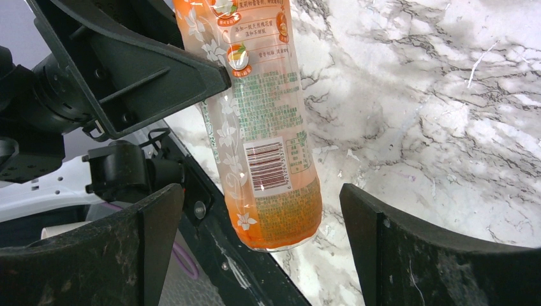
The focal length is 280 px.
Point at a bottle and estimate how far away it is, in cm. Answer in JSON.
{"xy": [235, 31], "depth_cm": 14.4}
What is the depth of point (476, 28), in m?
0.244
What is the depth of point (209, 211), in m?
0.457
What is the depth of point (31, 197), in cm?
35.8
